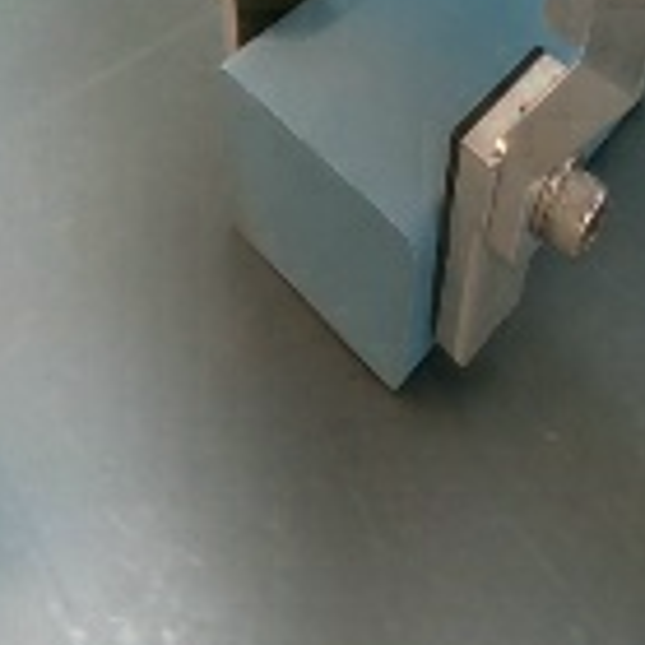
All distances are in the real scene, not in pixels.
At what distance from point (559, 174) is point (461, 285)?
0.075 feet

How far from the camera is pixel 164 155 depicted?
167mm

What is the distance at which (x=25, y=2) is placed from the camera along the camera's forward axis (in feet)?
0.620

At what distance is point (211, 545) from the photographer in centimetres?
12.6

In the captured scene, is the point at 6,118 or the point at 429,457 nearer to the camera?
the point at 429,457

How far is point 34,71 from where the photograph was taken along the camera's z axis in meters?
0.177

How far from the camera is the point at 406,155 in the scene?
126 mm

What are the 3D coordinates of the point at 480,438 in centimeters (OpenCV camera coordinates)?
(3.0, 1.7, 13.8)

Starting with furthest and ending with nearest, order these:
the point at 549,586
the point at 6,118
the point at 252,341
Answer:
the point at 6,118
the point at 252,341
the point at 549,586

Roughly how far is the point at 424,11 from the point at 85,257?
0.079m

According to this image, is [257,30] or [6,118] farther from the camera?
[6,118]

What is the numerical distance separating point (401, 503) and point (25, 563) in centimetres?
6.6

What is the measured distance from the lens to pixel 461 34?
0.463 ft

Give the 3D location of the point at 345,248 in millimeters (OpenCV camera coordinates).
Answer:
(4, -10, 132)

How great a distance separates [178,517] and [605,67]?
88 millimetres

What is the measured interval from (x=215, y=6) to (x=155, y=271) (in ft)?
0.220

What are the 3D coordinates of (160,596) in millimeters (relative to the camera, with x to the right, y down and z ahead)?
(-27, 35, 122)

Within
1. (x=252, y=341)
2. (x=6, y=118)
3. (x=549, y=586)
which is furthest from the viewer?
(x=6, y=118)

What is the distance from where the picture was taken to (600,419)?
0.141m

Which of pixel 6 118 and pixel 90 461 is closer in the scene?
pixel 90 461

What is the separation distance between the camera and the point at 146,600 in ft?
0.399

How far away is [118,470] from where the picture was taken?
0.132 metres

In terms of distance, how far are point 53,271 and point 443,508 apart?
8.7 centimetres
